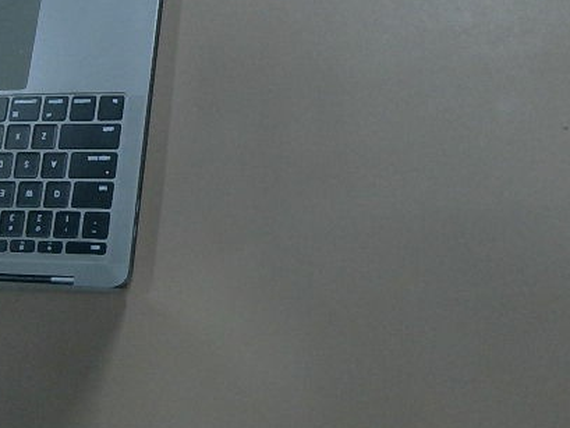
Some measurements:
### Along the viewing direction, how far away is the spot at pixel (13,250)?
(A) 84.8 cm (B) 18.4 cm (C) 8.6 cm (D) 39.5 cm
D

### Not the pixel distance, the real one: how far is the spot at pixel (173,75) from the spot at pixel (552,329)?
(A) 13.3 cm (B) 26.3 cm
B

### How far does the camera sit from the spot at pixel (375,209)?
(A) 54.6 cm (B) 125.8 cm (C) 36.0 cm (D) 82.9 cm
C

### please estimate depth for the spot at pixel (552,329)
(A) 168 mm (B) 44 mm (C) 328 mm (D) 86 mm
C

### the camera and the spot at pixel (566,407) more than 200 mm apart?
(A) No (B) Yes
B

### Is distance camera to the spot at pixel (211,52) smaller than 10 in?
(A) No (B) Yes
A

